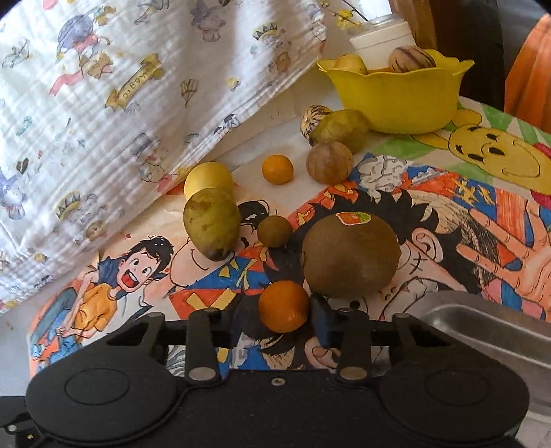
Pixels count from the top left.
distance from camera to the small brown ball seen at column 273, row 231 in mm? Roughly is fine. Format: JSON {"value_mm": 202}
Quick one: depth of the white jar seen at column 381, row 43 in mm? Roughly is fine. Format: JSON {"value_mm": 209}
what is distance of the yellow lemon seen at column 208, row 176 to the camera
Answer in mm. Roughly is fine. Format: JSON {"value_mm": 251}
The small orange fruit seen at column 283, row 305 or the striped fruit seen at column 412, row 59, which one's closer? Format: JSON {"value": "small orange fruit"}
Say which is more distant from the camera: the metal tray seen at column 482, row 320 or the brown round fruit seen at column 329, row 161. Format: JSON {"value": "brown round fruit"}
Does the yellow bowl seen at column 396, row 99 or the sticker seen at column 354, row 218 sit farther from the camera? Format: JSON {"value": "yellow bowl"}
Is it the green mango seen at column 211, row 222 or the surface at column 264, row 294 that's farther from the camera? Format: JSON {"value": "green mango seen at column 211, row 222"}
